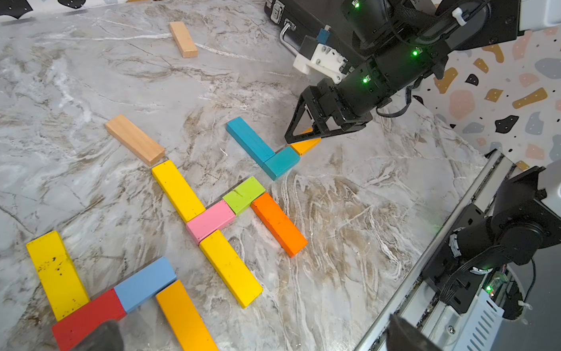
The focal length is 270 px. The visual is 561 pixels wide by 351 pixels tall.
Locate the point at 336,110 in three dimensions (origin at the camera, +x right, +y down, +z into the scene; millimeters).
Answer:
(72, -80, 368)

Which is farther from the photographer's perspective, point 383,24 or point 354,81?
point 354,81

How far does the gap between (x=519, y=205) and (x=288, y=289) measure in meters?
0.297

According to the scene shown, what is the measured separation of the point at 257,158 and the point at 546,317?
505 mm

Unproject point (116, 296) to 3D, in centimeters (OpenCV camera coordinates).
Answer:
(-17.3, 11.9, 26.2)

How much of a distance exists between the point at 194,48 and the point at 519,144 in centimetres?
70.9

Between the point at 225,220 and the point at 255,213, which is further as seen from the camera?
the point at 255,213

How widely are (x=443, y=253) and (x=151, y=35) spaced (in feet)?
2.075

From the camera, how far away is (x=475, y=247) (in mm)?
428

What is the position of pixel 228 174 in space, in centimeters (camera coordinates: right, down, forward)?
(-8.1, 0.0, 40.2)

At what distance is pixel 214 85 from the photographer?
490 millimetres

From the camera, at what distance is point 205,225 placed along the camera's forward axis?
33.3 centimetres

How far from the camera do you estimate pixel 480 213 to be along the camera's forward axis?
1.701 ft

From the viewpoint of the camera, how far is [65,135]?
34.7cm

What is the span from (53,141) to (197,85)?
0.784ft

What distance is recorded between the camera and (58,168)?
32.2cm

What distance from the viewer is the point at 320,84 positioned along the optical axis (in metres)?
0.376

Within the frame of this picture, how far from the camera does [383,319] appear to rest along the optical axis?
14.43 inches

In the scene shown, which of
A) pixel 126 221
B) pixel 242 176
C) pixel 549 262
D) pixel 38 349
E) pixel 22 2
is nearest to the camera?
pixel 38 349

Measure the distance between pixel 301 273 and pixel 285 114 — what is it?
0.273m

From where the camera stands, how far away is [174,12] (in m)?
0.568

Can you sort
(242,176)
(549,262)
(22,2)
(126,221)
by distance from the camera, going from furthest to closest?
(549,262) > (22,2) > (242,176) > (126,221)

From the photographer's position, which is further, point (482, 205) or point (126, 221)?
point (482, 205)
